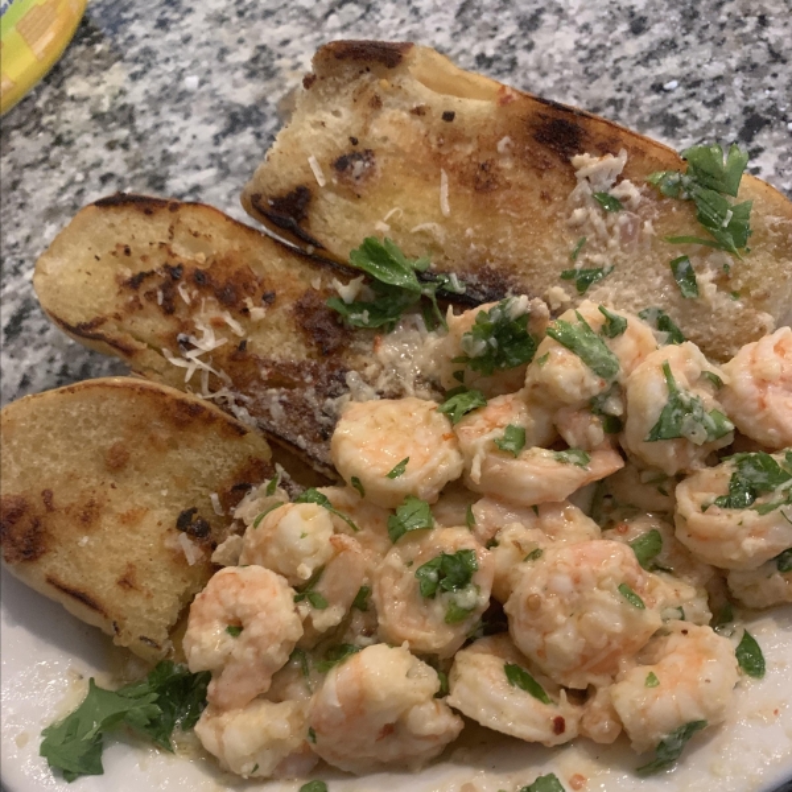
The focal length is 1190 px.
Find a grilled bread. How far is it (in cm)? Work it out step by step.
Position in the image: (207, 312)
Opposite edges: (62, 232), (347, 388)
Span in the image = √((347 − 62)² + (388 − 232)²) = 325 px
Real span ≈ 10.3 cm
Distance from the camera = focal length × real span / span in the image = 1190 × 10.3 / 325 = 37.7 cm
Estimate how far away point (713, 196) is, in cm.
35.0
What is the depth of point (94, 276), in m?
0.388
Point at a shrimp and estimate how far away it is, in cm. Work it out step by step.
Position in the image: (582, 611)
Opposite edges: (526, 655), (640, 568)
Span in the image = √((640 − 526)² + (655 − 568)²) = 143 px
Real span ≈ 3.7 cm
Distance from the camera = focal length × real span / span in the image = 1190 × 3.7 / 143 = 30.8 cm
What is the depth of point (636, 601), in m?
0.305
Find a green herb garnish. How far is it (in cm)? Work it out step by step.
Position in the image: (586, 346)
Opposite edges: (556, 321), (617, 374)
Span in the image = √((617 − 556)² + (374 − 321)²) = 81 px
Real span ≈ 2.2 cm
Distance from the camera = focal length × real span / span in the image = 1190 × 2.2 / 81 = 32.3 cm
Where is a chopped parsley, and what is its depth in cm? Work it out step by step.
Position in the image: (127, 710)
Opposite edges: (41, 755), (209, 679)
Span in the image = √((209 − 41)² + (755 − 679)²) = 184 px
Real span ≈ 5.2 cm
Distance from the camera = focal length × real span / span in the image = 1190 × 5.2 / 184 = 33.6 cm
